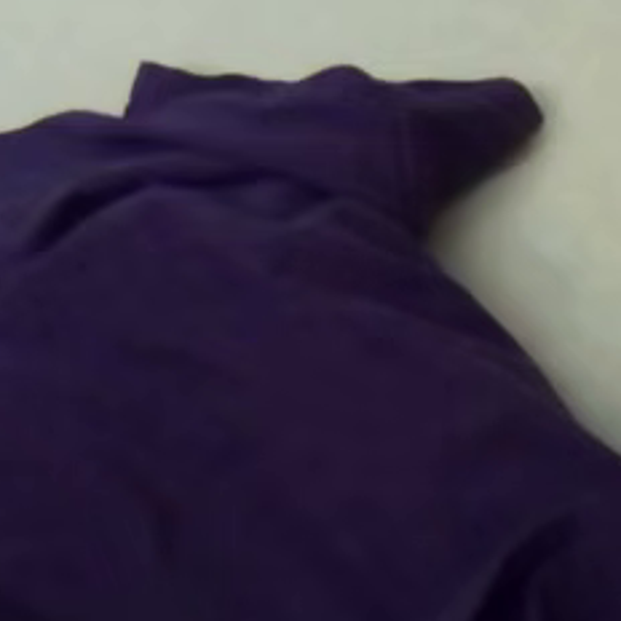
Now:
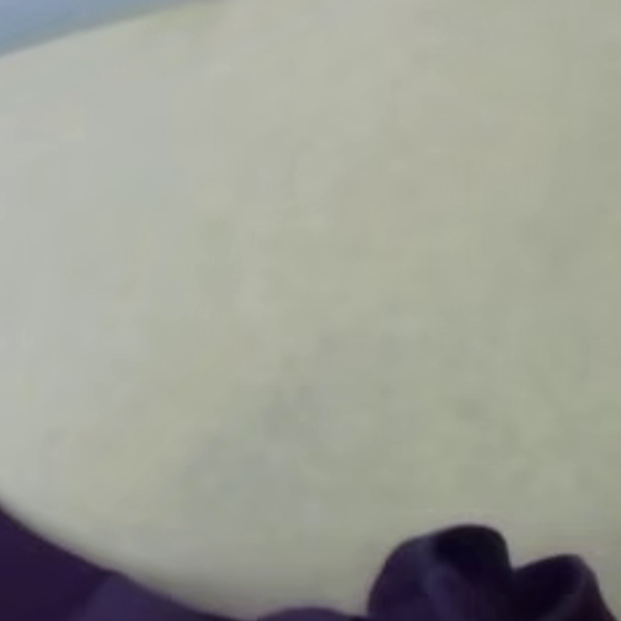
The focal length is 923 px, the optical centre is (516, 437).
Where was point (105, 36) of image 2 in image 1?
out of view
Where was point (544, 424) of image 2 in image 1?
out of view
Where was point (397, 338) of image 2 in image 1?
out of view
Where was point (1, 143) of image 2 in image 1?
out of view
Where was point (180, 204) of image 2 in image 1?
out of view
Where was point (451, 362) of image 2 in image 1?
out of view
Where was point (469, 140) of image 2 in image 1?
out of view
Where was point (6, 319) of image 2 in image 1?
out of view
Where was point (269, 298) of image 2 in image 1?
out of view
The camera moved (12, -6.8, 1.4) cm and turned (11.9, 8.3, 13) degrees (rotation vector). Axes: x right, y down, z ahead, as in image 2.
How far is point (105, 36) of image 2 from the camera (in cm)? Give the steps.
Match in image 1: out of view, so can't triangulate
Estimated depth ≈ 37.2 cm
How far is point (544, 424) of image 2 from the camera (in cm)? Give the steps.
Match in image 1: out of view, so can't triangulate
Estimated depth ≈ 24.6 cm
